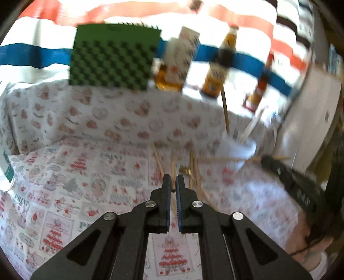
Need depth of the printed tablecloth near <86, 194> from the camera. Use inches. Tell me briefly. Depth: 7.1 inches.
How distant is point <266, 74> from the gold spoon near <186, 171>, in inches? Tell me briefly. Close to 16.7 inches.
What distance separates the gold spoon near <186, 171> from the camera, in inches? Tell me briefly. The depth is 11.9 inches.
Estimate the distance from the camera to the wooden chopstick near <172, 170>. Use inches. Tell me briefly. It's about 11.3 inches away.
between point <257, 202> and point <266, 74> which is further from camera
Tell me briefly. I'd go with point <266, 74>.
